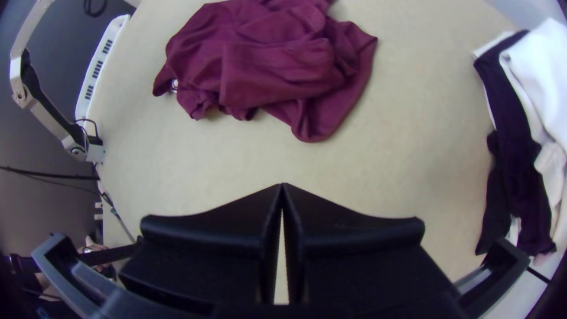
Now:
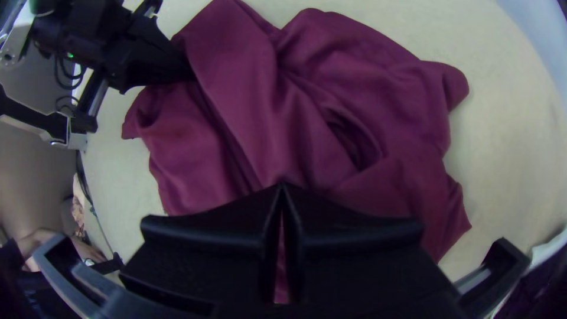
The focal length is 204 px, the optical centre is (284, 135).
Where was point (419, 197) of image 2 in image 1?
[329, 32]
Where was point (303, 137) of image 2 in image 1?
[263, 31]
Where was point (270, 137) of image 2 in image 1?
[248, 35]
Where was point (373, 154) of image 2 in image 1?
[298, 27]
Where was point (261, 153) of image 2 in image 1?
[246, 43]
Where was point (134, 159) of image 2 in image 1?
[159, 117]
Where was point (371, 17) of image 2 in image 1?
out of view
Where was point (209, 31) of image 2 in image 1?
[206, 19]
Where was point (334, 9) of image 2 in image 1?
out of view
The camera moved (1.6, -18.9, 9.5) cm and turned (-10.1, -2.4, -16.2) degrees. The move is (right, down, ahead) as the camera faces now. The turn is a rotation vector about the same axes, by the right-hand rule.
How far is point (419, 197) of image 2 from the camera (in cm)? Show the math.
In image 1: (329, 32)
Lens distortion: too large to triangulate
Depth by eye ≈ 10.8 cm
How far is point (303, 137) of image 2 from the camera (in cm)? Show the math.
In image 1: (263, 31)
Lens distortion: too large to triangulate
Depth by eye ≈ 13.0 cm
